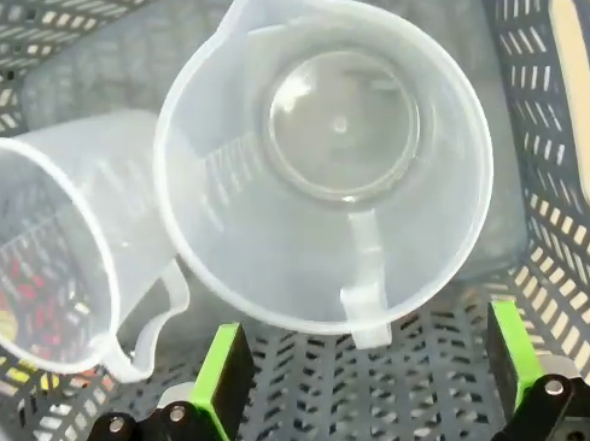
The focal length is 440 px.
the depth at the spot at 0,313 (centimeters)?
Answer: 16.3 centimeters.
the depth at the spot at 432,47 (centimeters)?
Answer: 10.3 centimeters.
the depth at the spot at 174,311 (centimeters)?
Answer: 22.4 centimeters.
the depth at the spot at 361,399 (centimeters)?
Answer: 18.4 centimeters.
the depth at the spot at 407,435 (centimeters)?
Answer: 15.5 centimeters.
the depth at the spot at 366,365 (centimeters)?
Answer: 20.5 centimeters.
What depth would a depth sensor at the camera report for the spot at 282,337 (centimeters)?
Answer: 25.4 centimeters.
